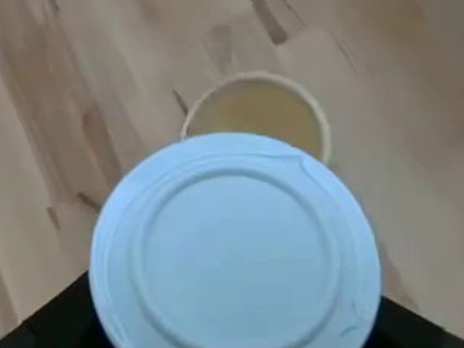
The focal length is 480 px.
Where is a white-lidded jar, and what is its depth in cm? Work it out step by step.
Position in the image: (235, 272)
Opposite edges: (89, 272), (381, 272)
Apparent span = 381 - 89 = 292 px
Real span ~ 4.4 cm
Distance = focal length * real span / apparent span = 480 * 4.4 / 292 = 7.2 cm
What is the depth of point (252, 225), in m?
0.072
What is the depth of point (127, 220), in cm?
7.4
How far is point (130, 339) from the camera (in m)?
0.069
